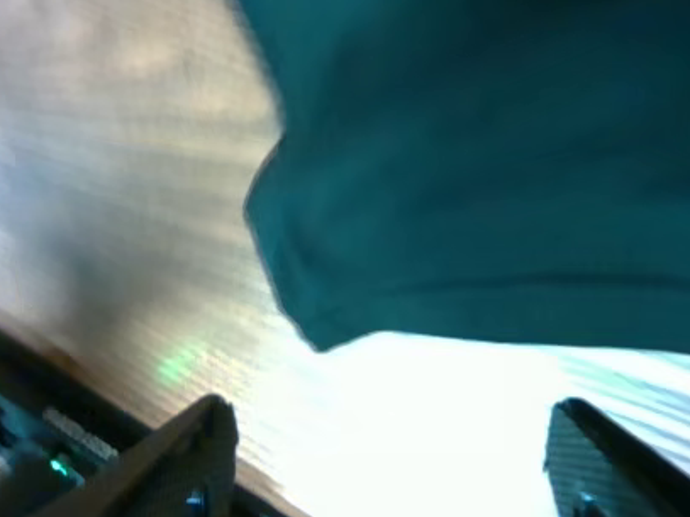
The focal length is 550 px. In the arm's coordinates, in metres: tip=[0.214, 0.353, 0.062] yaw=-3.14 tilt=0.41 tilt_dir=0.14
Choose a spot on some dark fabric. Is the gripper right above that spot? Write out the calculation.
Dark fabric: pixel (604, 156)
Spot straight below the gripper: (488, 252)
Error right in the picture ~ 0.024 m
Error up in the picture ~ 0.032 m
Picture right, in the arm's axes = (cos(yaw), sin(yaw)) = (cos(-3.14), sin(-3.14)) = (-1.000, -0.002)
Picture up, in the arm's axes = (-sin(yaw), cos(yaw)) = (0.002, -1.000)
Move = error right * picture right + error up * picture up = 0.024 * (-1.000, -0.002) + 0.032 * (0.002, -1.000) = (-0.024, -0.032) m
New position = tip + move = (0.214, 0.353) + (-0.024, -0.032) = (0.190, 0.321) m
Length of the move = sqrt((-0.024)**2 + (-0.032)**2) = 0.040 m
Lined up (within 0.02 m)? 0.040 >= 0.02, so no
